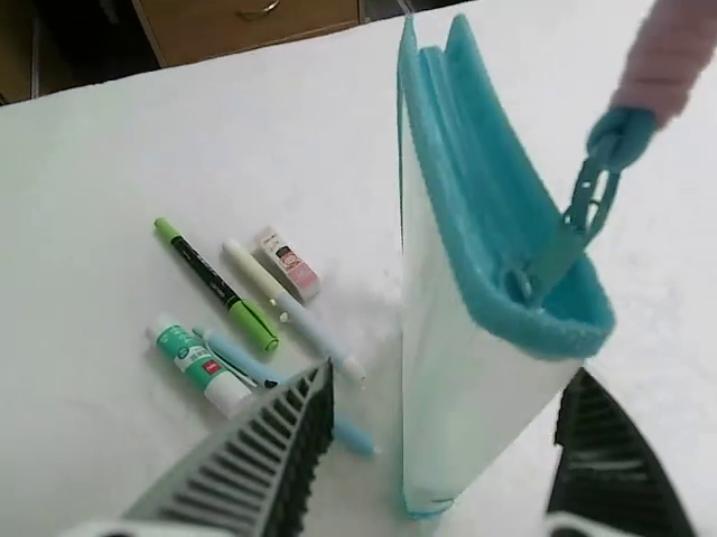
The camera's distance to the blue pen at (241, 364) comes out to 29 cm.
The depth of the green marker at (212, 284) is 31 cm.
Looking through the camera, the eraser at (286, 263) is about 31 cm away.
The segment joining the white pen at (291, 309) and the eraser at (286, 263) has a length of 3 cm.
